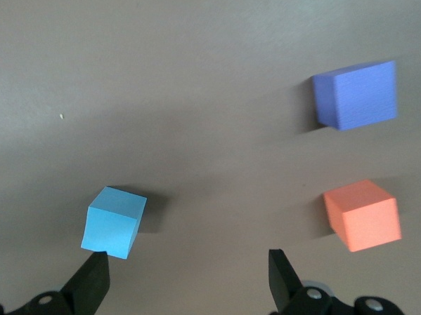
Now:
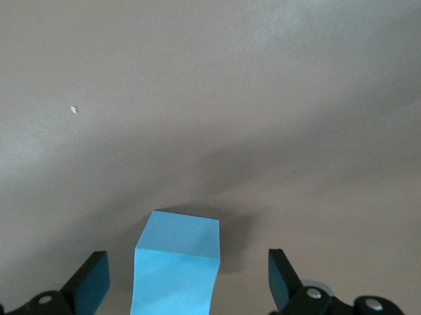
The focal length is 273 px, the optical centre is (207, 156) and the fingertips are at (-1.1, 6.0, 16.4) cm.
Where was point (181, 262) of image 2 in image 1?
[116, 218]
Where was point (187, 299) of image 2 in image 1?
[115, 240]
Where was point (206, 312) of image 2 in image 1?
[126, 249]
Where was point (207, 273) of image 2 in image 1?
[130, 226]
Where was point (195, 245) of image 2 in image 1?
[127, 209]
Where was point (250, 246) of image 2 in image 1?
[165, 217]
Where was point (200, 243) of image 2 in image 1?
[130, 209]
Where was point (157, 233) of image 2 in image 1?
[105, 200]
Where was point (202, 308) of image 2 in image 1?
[124, 246]
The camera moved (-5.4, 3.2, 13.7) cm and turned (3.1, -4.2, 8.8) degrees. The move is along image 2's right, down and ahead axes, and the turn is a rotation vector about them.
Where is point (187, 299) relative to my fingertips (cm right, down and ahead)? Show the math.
Match in image 1: (115, 240)
Lens distortion: small
With the camera's turn undone = (115, 240) rotated by (-3.1, 4.2, -8.8) degrees = (150, 266)
Parallax in x = 150 - 187 = -37 px
Pixels from centre = 150 - 207 = -57 px
Depth = (focal length · move right - pixels from centre · move ahead) / parallax = (273 · (-5.4) - (-57) · 13.7) / (-37) = (-1474.2 - (-780.9)) / (-37) = -693.3 / (-37) = 18.7 cm
Right of the camera ≈ -1.4 cm
Down from the camera ≈ 10.0 cm
Offset = (right, down, depth) - fingertips = (-1.4, 10.0, 18.7) - (-1.1, 6.0, 16.4) = (-0.3, 4.0, 2.3) cm
Between the fingers? no
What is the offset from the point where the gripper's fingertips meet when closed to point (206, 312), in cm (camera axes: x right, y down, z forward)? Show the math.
Match in image 1: (126, 249)
Lens distortion: small
With the camera's turn undone = (126, 249) rotated by (-3.1, 4.2, -8.8) degrees = (162, 274)
Parallax in x = 162 - 206 = -44 px
Pixels from centre = 162 - 207 = -45 px
Depth = (focal length · move right - pixels from centre · move ahead) / parallax = (273 · (-5.4) - (-45) · 13.7) / (-44) = (-1474.2 - (-616.5)) / (-44) = -857.7 / (-44) = 19.5 cm
Right of the camera ≈ -0.1 cm
Down from the camera ≈ 11.4 cm
Offset = (right, down, depth) - fingertips = (-0.1, 11.4, 19.5) - (-1.1, 6.0, 16.4) = (1.0, 5.4, 3.1) cm
Between the fingers? no
